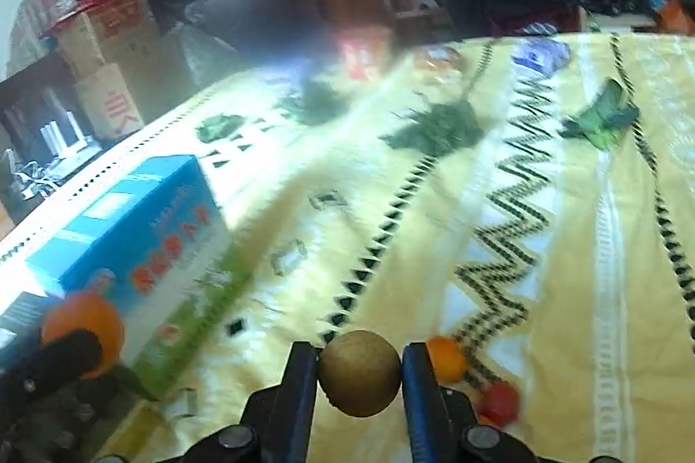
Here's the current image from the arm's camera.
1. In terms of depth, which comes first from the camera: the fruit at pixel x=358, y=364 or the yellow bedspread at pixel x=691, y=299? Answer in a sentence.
Out of the fruit at pixel x=358, y=364 and the yellow bedspread, closest to the camera is the fruit.
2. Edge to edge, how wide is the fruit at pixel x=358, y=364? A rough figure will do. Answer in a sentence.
Measured across, the fruit at pixel x=358, y=364 comes to 24 mm.
